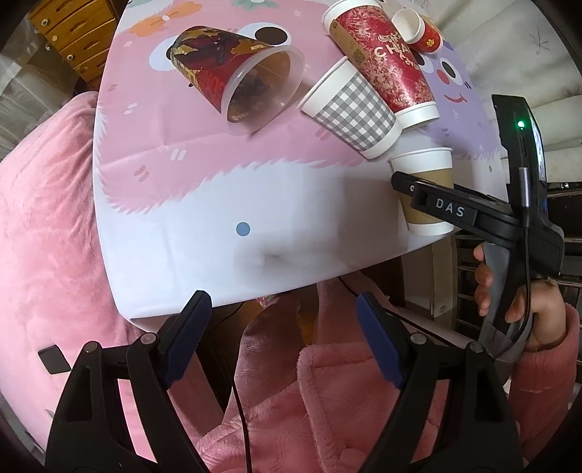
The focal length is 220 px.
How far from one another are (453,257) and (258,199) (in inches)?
33.82

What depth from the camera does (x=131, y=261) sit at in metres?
0.195

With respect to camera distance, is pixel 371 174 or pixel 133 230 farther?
pixel 371 174

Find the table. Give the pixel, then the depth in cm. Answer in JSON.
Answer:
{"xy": [204, 203], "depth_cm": 20.8}

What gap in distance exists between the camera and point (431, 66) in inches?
10.40

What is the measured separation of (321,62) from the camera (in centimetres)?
22.6

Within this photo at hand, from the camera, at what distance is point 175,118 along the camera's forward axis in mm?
200

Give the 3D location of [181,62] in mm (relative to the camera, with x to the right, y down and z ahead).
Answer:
(-100, -161, 150)

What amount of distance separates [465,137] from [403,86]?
8.45 inches

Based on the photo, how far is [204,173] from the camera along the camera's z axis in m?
0.207

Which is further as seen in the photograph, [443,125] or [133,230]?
[443,125]

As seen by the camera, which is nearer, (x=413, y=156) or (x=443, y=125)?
(x=413, y=156)

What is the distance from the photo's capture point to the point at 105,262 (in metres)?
0.189

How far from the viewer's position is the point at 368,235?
23.8 cm

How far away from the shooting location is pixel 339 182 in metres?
0.231

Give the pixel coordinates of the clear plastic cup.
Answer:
[239,73]

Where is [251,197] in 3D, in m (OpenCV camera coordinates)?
(-0.034, -0.033, 0.216)

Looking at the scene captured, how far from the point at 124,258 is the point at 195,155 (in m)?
0.134

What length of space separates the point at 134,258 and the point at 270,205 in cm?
15.6
